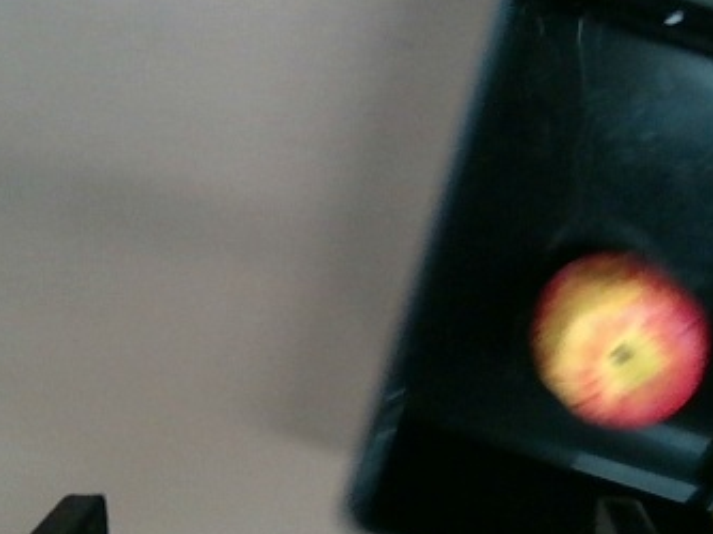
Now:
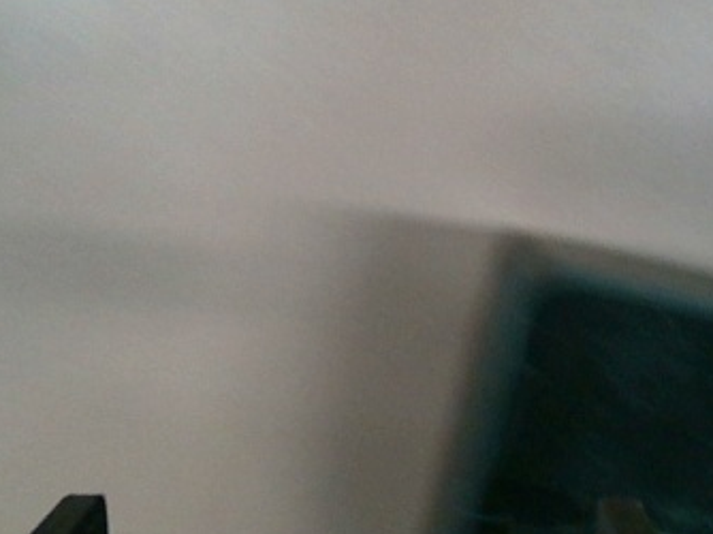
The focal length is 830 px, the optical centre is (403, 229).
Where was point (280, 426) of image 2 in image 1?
[307, 161]
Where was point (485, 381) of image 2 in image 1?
[491, 129]
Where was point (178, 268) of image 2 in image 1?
[226, 8]
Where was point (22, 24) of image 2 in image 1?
out of view
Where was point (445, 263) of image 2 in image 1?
[461, 16]
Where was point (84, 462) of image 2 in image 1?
[135, 185]
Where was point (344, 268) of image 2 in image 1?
[372, 15]
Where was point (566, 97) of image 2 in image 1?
out of view
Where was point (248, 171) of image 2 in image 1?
out of view
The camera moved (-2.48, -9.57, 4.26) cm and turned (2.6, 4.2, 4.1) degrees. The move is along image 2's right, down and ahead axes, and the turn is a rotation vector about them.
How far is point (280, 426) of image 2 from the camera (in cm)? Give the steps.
Same point in image 1: (307, 161)
Lens distortion: small
Corrected for the turn = (307, 161) rotated by (-2.6, -4.2, -4.1) degrees = (242, 208)
Disparity in y = 208 - 426 = -218 px
Pixels from centre = 208 - 229 = -21 px
Depth = (focal length × move down - pixels from centre × move ahead) / disparity = (830 × (-9.57) - (-21) × 4.26) / (-218) = (-7943.1 - (-89.46)) / (-218) = -7853.64 / (-218) = 36.0 cm
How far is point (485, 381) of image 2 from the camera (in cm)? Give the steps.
Same point in image 1: (491, 129)
Lens distortion: small
Corrected for the turn = (491, 129) rotated by (-2.6, -4.2, -4.1) degrees = (424, 164)
Disparity in y = 164 - 381 = -217 px
Pixels from centre = 164 - 229 = -65 px
Depth = (focal length × move down - pixels from centre × move ahead) / disparity = (830 × (-9.57) - (-65) × 4.26) / (-217) = (-7943.1 - (-276.9)) / (-217) = -7666.2 / (-217) = 35.3 cm
